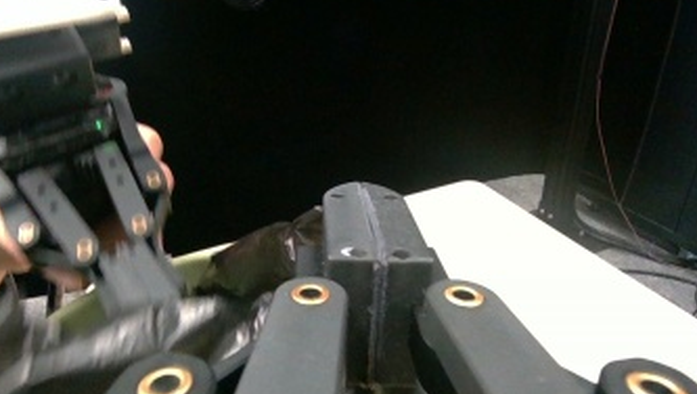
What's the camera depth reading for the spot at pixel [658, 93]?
~1.37 metres.

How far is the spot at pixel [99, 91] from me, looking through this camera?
~0.19 metres.

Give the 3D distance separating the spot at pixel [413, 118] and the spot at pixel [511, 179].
~0.51 metres.

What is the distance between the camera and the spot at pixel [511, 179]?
~1.66 metres.

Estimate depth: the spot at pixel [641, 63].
~1.36 metres.

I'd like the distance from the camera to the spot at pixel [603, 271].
~0.56 metres.

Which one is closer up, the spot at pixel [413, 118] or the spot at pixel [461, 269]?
The spot at pixel [461, 269].

